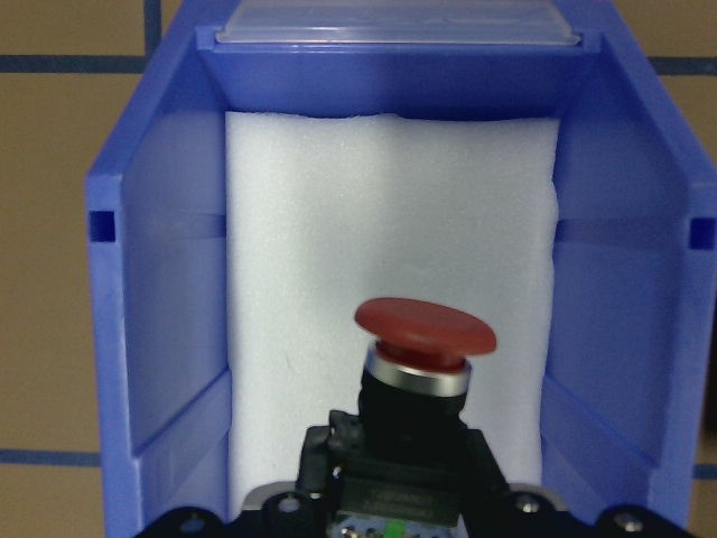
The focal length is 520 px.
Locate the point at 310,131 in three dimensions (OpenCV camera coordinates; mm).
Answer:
(-26, -72, 267)

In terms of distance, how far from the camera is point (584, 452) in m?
0.228

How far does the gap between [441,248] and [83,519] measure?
275mm

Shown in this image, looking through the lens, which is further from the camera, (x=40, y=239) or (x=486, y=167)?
(x=40, y=239)

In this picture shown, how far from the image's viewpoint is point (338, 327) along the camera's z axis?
278 millimetres

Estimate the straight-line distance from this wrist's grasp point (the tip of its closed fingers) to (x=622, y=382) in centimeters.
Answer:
9.8

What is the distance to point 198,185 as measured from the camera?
236 mm

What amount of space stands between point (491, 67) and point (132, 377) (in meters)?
0.195

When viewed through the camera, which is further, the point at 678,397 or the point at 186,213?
the point at 186,213

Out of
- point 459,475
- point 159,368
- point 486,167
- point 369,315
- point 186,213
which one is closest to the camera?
point 459,475

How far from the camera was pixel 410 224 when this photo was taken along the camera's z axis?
10.68 inches

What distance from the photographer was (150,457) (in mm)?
189

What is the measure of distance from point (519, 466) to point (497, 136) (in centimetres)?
17.7

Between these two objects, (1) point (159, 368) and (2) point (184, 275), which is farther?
(2) point (184, 275)

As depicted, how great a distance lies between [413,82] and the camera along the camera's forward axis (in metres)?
0.244

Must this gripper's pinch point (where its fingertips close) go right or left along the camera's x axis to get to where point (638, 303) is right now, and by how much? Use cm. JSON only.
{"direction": "right", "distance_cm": 9.0}

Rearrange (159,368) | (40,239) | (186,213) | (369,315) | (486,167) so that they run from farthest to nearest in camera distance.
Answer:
(40,239)
(486,167)
(186,213)
(159,368)
(369,315)

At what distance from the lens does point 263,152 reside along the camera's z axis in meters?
0.268

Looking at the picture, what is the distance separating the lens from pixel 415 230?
0.890 ft

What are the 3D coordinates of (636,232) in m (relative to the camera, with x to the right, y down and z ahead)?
(0.102, -0.014, 0.193)

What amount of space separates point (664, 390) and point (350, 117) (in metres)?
0.187

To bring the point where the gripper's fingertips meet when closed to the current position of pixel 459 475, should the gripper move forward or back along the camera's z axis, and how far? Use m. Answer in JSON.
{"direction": "back", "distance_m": 0.021}

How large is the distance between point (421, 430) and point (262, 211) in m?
0.161

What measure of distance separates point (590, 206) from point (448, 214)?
2.71 inches

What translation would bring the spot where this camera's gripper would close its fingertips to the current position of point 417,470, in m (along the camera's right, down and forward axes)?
(0.003, -0.004, -0.020)

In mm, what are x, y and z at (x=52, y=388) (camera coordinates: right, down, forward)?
(-186, 70, 312)

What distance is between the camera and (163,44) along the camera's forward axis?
8.58 inches
